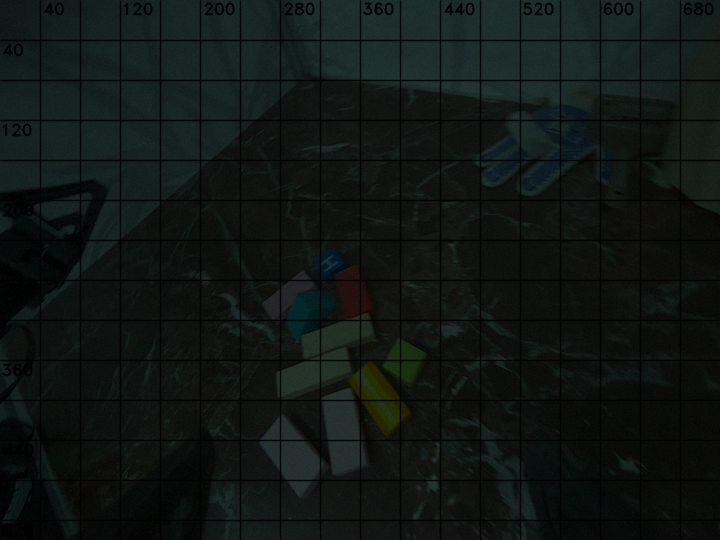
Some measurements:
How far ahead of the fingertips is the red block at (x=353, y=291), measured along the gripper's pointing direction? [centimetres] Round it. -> 24
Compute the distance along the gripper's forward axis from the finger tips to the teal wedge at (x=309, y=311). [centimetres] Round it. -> 22
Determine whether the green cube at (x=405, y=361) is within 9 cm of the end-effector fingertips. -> No.
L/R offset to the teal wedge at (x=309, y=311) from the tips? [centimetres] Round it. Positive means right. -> -6
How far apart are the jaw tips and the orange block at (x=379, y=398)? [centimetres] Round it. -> 19
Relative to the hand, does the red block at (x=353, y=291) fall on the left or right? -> left
